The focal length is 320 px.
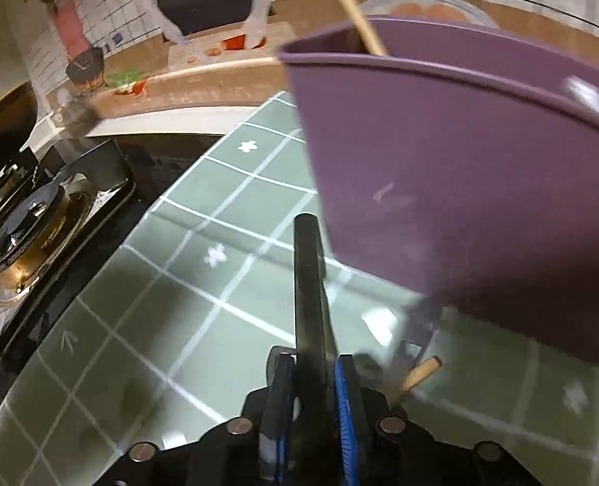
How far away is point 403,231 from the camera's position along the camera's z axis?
11.9 centimetres

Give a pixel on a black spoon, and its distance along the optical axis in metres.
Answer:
(309, 293), 0.142 metres

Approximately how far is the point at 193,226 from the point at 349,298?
4.40 inches

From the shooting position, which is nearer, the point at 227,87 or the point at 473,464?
the point at 473,464

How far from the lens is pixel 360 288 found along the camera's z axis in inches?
5.72

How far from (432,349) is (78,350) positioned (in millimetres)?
188

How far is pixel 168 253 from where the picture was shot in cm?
18.5

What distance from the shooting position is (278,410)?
0.08m

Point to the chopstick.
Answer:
[351, 2]

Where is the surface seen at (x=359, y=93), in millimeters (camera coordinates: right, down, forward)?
(17, -45, 87)

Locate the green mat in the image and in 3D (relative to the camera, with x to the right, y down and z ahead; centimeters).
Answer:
[135, 345], at (-8.8, 5.2, 14.7)

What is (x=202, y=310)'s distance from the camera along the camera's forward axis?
155 millimetres

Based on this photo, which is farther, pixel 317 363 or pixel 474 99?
pixel 317 363

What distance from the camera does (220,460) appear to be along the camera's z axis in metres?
0.06

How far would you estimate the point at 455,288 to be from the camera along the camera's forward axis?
0.12 m

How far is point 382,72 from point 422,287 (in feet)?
0.30

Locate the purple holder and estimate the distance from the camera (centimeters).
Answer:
(499,199), 8.2 centimeters

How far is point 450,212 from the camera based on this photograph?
0.10 m

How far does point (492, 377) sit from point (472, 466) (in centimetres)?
6.2

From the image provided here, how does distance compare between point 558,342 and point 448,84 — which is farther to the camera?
point 558,342

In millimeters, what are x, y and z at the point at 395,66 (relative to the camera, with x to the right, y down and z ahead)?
(25, -48, 74)
